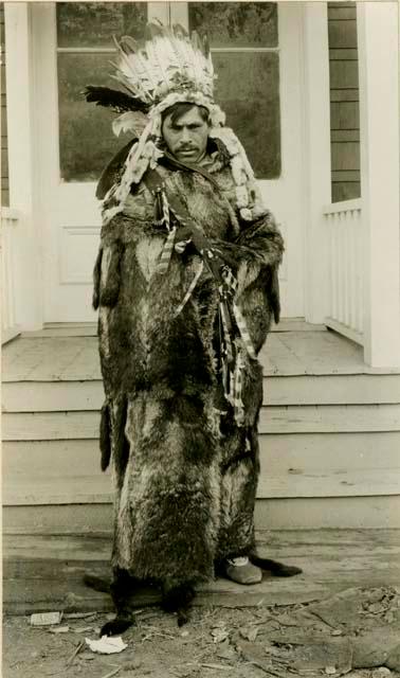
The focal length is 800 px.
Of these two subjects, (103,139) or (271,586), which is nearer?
(271,586)

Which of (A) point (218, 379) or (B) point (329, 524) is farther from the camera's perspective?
(B) point (329, 524)

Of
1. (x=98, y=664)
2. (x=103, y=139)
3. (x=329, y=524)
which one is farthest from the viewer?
(x=103, y=139)

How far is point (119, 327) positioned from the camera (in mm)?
2701

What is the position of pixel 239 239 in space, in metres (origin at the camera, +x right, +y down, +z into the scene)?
(0.14, -0.35, 2.78)

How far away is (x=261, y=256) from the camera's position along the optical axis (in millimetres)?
2766

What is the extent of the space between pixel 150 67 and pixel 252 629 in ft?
6.54

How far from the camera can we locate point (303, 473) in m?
3.67

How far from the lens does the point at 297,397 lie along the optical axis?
3.83 meters

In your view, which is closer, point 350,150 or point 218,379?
point 218,379

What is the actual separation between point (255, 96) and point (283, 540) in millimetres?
2829

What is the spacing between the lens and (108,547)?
3320mm

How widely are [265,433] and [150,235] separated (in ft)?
4.57

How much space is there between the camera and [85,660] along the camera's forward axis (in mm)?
2627

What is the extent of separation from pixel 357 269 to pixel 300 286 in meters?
0.69

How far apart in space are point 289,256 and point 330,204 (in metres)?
0.43

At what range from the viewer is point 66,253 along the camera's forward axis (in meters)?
4.91

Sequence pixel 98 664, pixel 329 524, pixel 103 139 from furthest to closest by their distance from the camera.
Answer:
pixel 103 139
pixel 329 524
pixel 98 664

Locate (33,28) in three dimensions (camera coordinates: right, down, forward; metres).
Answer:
(-1.03, -1.92, 4.91)

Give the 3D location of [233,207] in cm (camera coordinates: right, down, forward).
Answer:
(12, -46, 278)

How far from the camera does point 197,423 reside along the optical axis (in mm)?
2736

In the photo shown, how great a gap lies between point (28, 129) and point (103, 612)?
2.89m

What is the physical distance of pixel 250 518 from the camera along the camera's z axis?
2961mm
